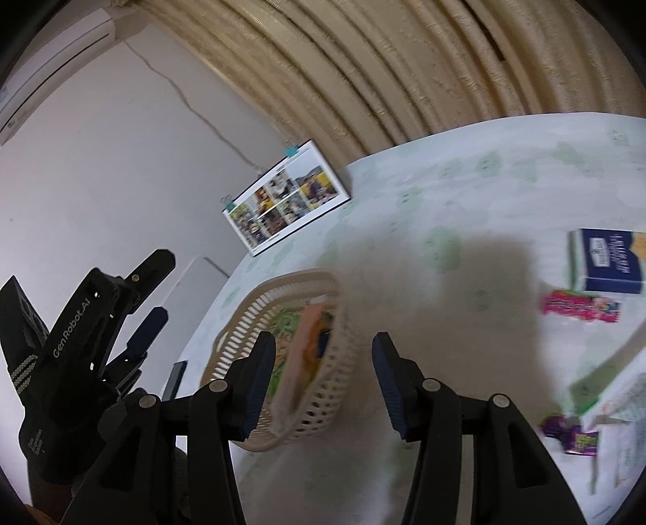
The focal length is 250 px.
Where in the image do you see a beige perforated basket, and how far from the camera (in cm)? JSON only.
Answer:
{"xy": [323, 387], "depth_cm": 15.2}

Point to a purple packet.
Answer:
(569, 434)

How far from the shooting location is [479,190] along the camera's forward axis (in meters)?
0.250

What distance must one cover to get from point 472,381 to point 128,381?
0.275 metres

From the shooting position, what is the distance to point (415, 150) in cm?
37.9

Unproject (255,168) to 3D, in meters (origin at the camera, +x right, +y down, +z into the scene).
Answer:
(-0.316, -0.509, 1.085)

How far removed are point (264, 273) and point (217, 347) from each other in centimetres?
25.2

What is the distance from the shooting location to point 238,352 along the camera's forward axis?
266 mm

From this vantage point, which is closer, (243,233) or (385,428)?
(385,428)

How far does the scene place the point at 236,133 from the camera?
39.39 inches

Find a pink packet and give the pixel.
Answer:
(582, 306)

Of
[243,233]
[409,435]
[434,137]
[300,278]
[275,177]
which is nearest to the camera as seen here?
[409,435]

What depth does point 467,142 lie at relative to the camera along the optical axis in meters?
0.302

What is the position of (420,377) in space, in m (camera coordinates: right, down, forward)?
(0.037, 0.038, 0.082)

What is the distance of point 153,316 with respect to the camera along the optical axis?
0.188 meters

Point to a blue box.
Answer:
(609, 260)

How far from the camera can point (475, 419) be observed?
0.060 m

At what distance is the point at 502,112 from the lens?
0.473 metres

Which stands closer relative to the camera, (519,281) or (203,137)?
(519,281)

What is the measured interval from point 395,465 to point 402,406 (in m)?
0.111

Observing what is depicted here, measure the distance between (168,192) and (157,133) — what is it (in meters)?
0.296

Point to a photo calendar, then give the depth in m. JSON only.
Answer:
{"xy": [284, 198], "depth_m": 0.503}
